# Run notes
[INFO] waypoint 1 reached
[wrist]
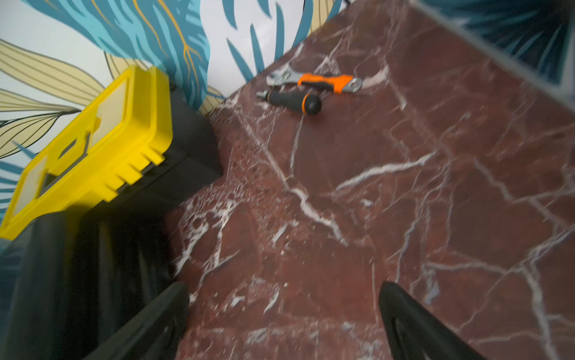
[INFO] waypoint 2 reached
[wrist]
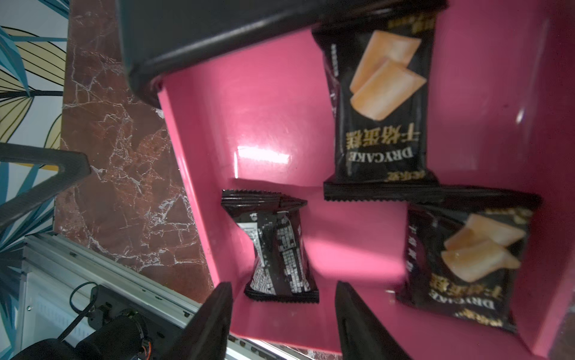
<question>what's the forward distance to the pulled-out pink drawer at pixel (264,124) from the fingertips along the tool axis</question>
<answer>5.7 centimeters</answer>
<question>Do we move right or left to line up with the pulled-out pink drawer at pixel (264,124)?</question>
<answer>left</answer>
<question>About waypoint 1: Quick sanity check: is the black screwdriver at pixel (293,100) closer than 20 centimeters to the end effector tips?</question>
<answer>no</answer>
